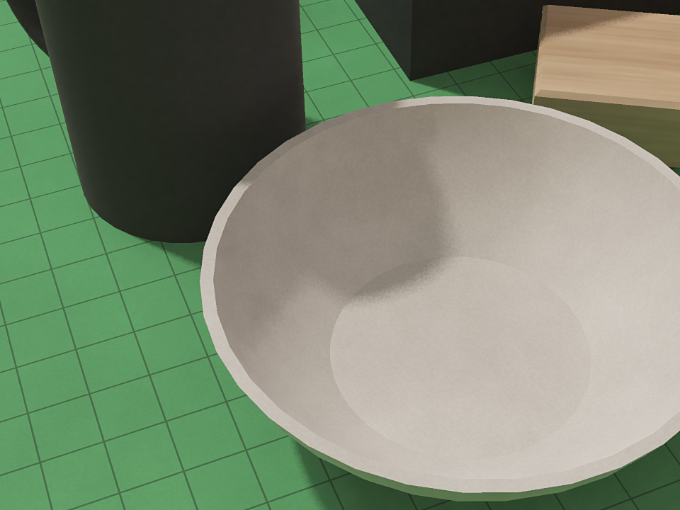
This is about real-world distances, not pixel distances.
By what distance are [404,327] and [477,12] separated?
0.388ft

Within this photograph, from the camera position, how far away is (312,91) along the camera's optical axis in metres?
0.357

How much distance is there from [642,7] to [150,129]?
0.182m

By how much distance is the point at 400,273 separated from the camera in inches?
11.67

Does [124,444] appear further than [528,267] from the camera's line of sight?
No

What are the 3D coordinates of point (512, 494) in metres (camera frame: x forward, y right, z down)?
(0.215, 0.033, 0.046)

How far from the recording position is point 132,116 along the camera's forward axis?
0.280 m

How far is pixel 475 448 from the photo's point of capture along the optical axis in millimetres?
258

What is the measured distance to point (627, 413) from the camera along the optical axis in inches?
9.94

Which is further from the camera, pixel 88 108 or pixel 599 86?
pixel 599 86

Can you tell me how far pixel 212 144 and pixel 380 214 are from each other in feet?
0.158

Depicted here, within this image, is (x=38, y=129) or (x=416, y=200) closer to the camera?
(x=416, y=200)

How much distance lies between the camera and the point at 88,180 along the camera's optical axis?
12.27 inches

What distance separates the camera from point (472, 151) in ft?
0.983

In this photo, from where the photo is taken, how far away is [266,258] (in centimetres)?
27.8

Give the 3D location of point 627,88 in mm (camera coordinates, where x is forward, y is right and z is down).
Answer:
(317, 81, -47)
